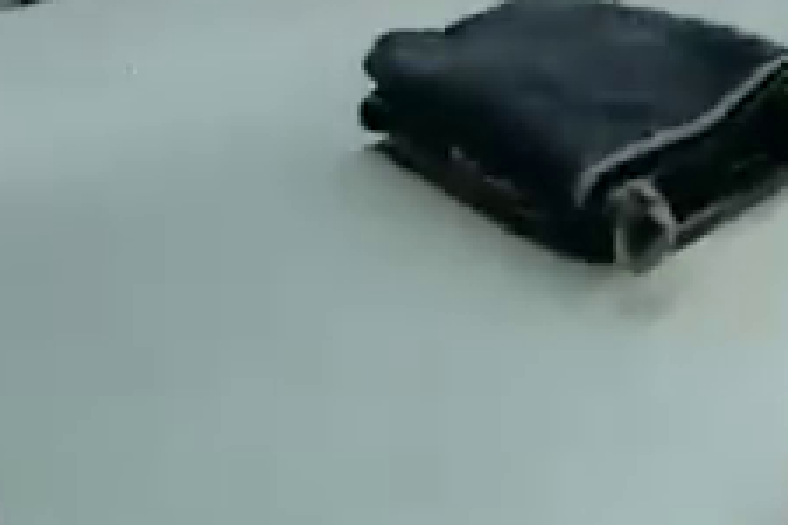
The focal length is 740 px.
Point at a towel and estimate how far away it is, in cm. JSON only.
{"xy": [611, 127], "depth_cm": 29.8}
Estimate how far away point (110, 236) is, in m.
0.331
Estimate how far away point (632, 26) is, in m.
0.385
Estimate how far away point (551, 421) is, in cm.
21.3
